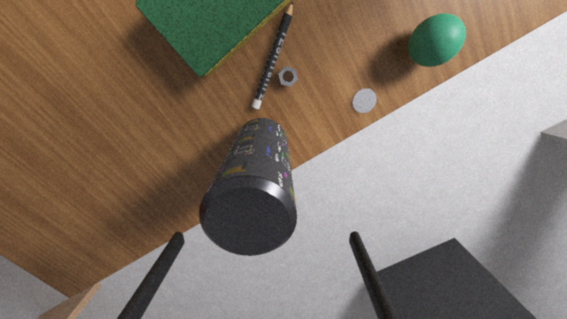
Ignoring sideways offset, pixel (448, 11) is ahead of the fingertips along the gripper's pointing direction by 132 mm.
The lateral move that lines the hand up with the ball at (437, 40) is 127 mm to the right.
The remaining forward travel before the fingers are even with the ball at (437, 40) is 95 mm.
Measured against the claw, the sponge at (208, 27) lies left.
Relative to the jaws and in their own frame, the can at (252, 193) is 6 mm to the left, 29 mm up and 3 mm back.
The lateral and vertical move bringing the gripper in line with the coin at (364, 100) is 90 mm to the right and 58 mm up.
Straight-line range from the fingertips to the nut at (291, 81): 144 mm.
